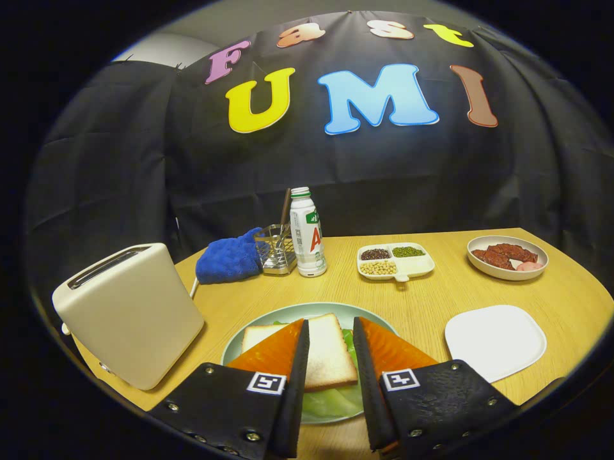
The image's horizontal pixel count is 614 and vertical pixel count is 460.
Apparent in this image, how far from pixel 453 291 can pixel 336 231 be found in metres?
0.436

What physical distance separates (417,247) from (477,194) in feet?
1.056

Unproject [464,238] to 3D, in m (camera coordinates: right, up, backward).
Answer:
(0.445, -0.027, -0.463)

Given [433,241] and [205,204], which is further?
[205,204]

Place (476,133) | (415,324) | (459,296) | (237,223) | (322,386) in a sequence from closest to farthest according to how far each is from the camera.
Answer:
1. (322,386)
2. (415,324)
3. (459,296)
4. (476,133)
5. (237,223)

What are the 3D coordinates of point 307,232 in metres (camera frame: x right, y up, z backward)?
(0.002, -0.005, -0.405)

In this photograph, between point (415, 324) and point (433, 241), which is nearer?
point (415, 324)

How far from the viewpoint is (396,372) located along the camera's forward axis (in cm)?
6.0

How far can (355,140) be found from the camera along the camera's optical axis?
1.815ft

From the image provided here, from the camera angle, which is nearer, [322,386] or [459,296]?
[322,386]

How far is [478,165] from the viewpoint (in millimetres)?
440

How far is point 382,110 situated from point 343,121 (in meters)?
0.129

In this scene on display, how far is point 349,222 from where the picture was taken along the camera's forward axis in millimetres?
639

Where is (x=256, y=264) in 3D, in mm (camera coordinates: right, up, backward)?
(-116, -90, -455)

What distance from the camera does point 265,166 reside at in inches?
26.75

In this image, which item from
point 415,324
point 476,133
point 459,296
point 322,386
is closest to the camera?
point 322,386

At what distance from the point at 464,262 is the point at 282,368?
44.5 cm

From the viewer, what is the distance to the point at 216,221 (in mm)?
812

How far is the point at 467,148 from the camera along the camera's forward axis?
0.434m

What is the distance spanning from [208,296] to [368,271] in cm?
33.4

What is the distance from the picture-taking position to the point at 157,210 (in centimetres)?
79.6

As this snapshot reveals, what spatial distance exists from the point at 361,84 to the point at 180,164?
83.9cm

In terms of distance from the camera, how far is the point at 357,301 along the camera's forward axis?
0.310 meters
